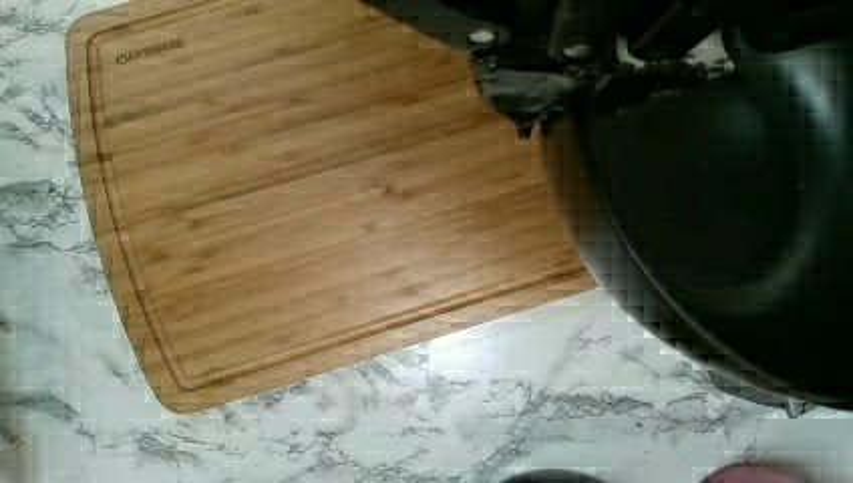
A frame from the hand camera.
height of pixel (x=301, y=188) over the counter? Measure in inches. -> approx. 0.7 inches
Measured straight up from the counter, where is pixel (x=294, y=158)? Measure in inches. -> approx. 0.7 inches
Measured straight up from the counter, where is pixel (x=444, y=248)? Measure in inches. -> approx. 0.7 inches
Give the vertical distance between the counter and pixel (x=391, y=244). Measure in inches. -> approx. 0.7 inches
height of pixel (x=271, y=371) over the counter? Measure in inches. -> approx. 0.7 inches
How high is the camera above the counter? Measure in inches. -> approx. 18.0 inches
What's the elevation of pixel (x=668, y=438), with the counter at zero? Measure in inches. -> approx. 0.0 inches
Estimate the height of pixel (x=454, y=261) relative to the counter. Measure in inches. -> approx. 0.7 inches
